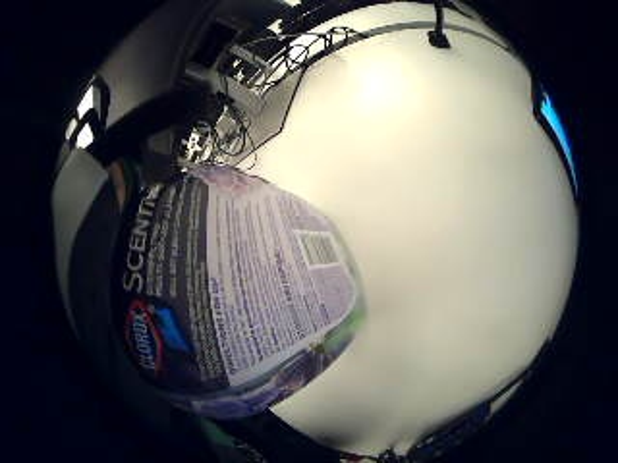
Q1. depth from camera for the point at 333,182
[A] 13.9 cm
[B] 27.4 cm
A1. [A] 13.9 cm

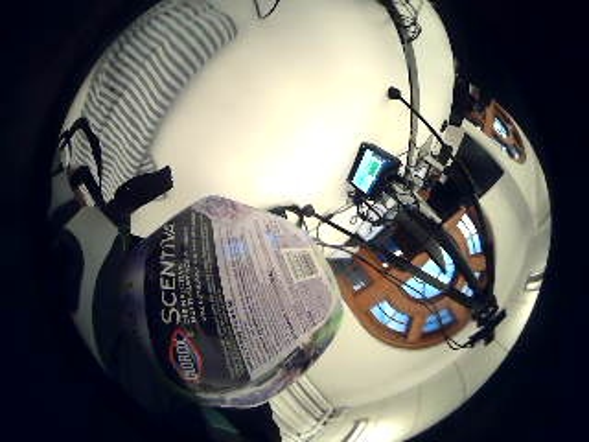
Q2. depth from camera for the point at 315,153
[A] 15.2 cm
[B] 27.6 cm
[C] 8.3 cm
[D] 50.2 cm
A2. [B] 27.6 cm

